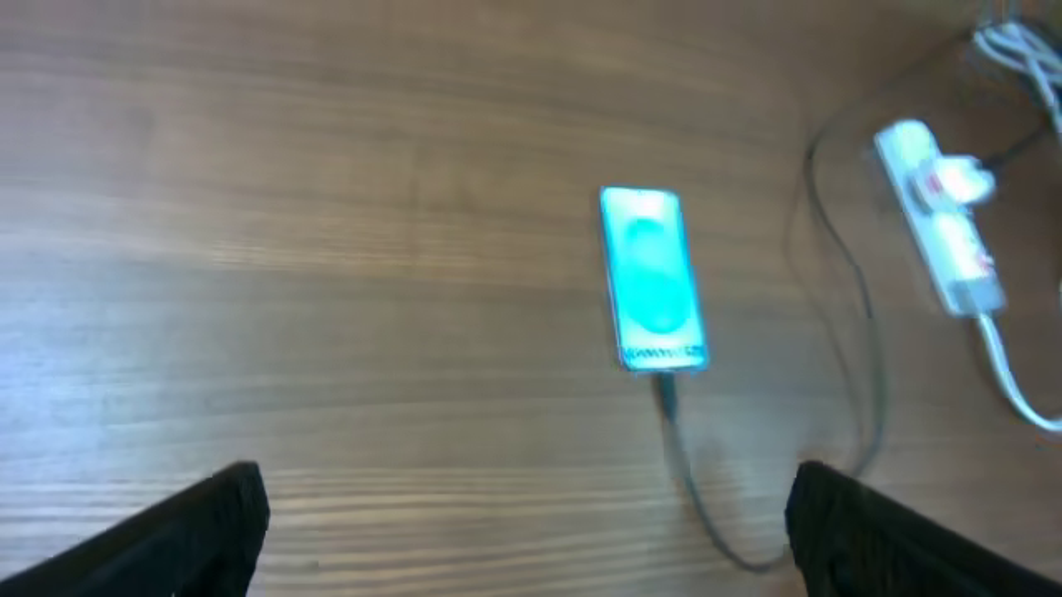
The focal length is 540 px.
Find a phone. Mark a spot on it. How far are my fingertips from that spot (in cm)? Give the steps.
Where the fingertips would meet: at (526, 490), depth ≈ 9.5 cm
Phone: at (661, 340), depth ≈ 39.8 cm
Forward = object depth − fingertip depth = 39.8 − 9.5 = 30.3 cm
Right of the fingertips ≈ 9.6 cm
Down from the fingertips ≈ -0.3 cm
Total distance = √(forward² + right² + down²) = √(30.3² + 9.6² + (-0.3)²) = 31.8 cm
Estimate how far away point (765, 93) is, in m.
0.536
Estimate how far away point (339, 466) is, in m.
0.310
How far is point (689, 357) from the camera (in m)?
0.401
